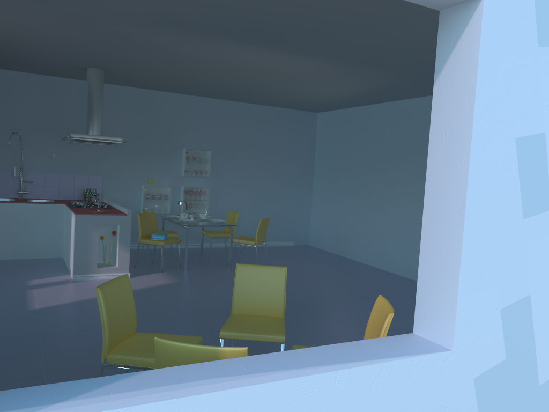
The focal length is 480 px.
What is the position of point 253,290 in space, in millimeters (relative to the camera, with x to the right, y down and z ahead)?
(-141, 562, 3164)

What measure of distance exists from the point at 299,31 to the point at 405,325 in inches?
109

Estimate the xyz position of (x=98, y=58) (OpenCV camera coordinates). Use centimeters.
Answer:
(-201, -168, 543)

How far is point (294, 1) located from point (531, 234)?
223cm

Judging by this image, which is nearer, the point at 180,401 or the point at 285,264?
the point at 180,401

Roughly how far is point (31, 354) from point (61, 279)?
2.22m

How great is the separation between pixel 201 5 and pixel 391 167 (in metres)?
4.22

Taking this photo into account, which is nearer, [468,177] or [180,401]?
[180,401]

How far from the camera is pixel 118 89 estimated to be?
283 inches

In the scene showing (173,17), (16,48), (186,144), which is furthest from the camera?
(186,144)

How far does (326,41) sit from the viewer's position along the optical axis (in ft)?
13.7

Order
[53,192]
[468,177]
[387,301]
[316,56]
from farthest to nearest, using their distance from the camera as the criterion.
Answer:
[53,192]
[316,56]
[387,301]
[468,177]

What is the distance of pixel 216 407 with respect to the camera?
130 cm

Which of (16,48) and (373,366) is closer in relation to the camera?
(373,366)

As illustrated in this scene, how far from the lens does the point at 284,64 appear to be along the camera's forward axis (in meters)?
5.16

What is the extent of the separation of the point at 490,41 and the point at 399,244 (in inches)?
207

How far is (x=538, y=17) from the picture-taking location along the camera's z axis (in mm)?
1797

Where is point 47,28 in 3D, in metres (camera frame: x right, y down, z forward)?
(-2.05, -1.61, 4.30)

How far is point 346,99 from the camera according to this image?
7188 millimetres

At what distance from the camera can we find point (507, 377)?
190cm

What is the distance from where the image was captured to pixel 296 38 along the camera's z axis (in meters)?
4.14

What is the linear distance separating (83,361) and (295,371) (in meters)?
2.21

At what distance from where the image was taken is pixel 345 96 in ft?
22.7
